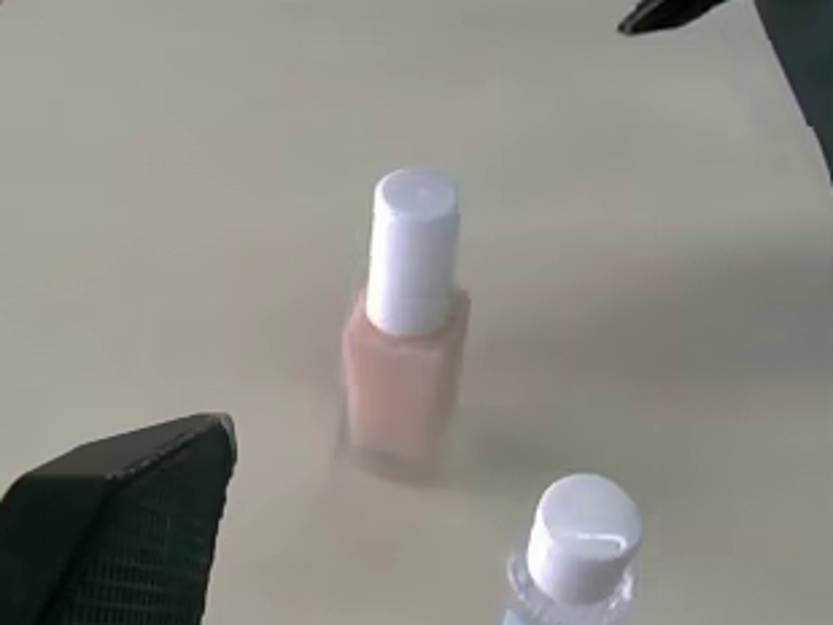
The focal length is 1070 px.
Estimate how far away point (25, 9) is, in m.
0.51
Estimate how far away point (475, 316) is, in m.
0.40
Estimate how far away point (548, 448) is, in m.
0.36
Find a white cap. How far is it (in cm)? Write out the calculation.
Pixel: (583, 542)
Endpoints: (584, 475), (584, 602)
Apparent size = 602 − 475 = 127 px
Real size ≈ 2.7 cm
Depth = focal length × real size / apparent size = 1070 × 2.7 / 127 = 22.7 cm
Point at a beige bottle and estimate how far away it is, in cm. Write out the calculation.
Pixel: (405, 335)
Endpoints: (351, 314), (463, 330)
Apparent size = √((463 − 351)² + (330 − 314)²) = 113 px
Real size ≈ 3.3 cm
Depth = focal length × real size / apparent size = 1070 × 3.3 / 113 = 31.2 cm
